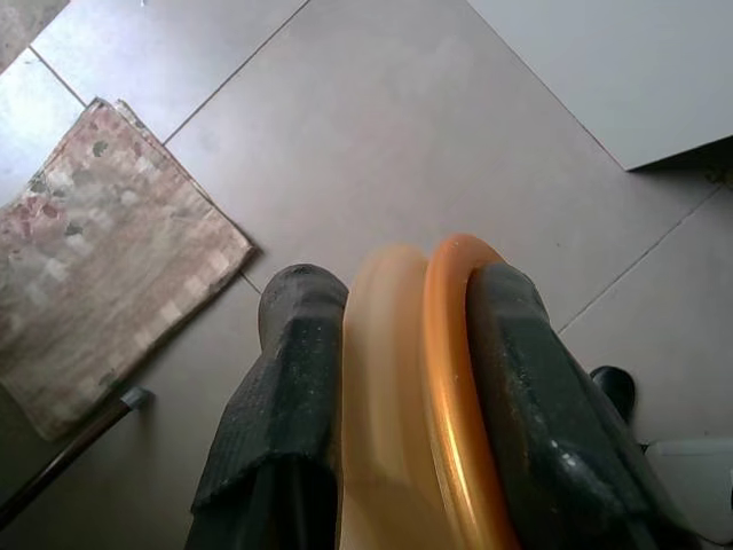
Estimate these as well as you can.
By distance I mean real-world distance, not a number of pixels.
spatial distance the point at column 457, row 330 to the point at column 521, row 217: 61 cm
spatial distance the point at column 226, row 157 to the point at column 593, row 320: 57 cm
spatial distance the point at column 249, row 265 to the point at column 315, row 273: 59 cm
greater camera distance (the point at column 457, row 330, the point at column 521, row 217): the point at column 521, row 217
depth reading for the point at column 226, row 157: 66 cm
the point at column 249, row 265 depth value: 67 cm
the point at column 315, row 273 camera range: 10 cm
